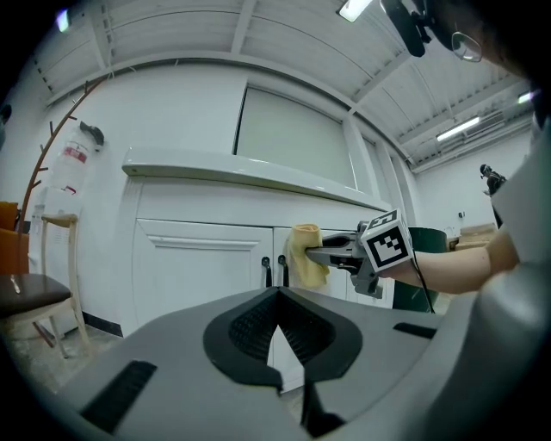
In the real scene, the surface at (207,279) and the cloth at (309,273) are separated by 220 mm, point to point.
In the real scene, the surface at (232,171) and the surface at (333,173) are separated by 1430 mm, point to point.
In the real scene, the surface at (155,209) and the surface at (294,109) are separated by 1942 mm, point to point.
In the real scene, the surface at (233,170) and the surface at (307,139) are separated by 1451 mm, point to point.
